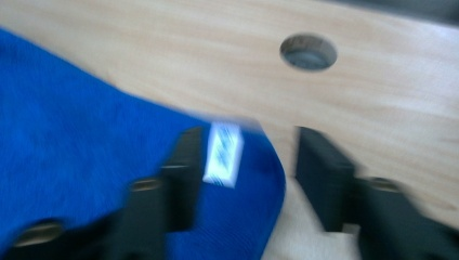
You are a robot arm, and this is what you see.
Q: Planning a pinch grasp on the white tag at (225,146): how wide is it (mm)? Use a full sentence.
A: The white tag at (225,146) is roughly 22 mm across.
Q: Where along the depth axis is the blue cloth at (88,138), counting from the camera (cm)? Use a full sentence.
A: The camera is separated from the blue cloth at (88,138) by 16.9 cm.
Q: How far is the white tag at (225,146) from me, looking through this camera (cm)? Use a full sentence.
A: Seen from the camera, the white tag at (225,146) lies at a depth of 16.2 cm.
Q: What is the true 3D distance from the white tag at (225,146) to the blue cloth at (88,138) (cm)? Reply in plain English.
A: Straight-line distance, the white tag at (225,146) to the blue cloth at (88,138): 10.0 cm.
